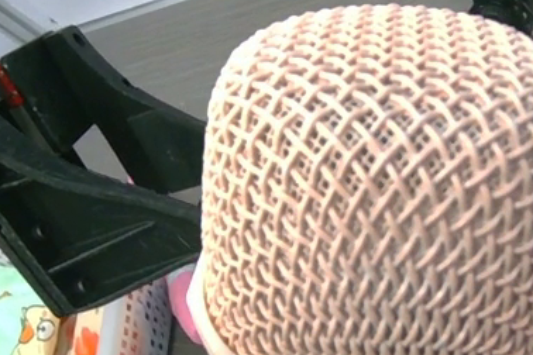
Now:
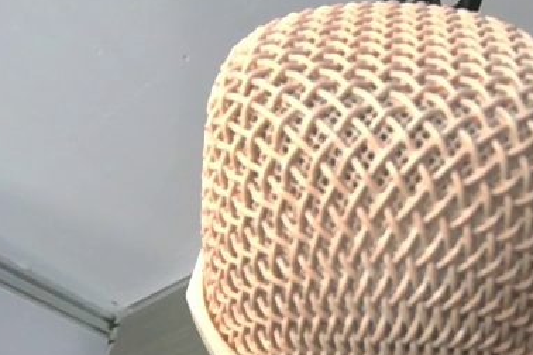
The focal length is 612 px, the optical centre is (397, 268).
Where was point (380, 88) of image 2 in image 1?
moved
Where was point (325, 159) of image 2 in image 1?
moved
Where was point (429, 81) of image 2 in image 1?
moved
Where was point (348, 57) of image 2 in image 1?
moved
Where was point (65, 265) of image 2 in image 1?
out of view
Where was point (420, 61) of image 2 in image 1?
moved
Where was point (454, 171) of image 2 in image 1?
moved
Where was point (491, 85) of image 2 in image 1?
moved
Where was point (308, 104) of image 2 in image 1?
moved
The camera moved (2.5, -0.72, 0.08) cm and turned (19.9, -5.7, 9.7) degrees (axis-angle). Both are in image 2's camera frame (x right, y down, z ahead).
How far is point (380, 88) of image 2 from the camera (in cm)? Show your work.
Match in image 1: it moved, so can't triangulate
Depth ≈ 6.5 cm
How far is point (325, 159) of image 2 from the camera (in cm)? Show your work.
Match in image 1: it moved, so can't triangulate
Depth ≈ 6.4 cm
